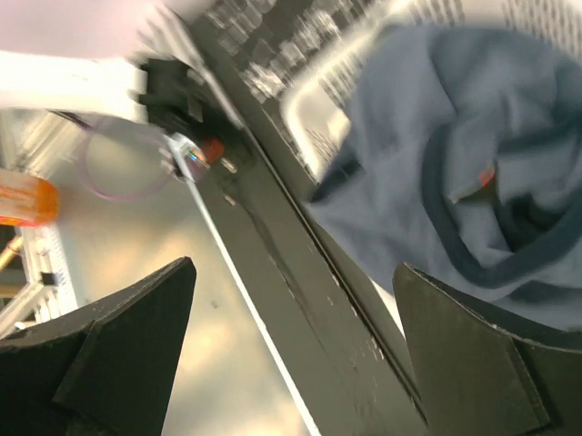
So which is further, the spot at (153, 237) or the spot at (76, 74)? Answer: spot at (153, 237)
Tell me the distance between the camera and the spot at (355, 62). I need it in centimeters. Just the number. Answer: 37.9
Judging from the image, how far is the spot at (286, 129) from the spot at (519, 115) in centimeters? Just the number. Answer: 31.6
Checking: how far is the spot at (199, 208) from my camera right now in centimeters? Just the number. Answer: 56.1
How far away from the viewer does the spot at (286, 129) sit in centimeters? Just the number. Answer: 51.3
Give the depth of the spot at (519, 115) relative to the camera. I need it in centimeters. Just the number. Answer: 25.4
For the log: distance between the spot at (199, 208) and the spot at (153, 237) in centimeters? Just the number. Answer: 10.8
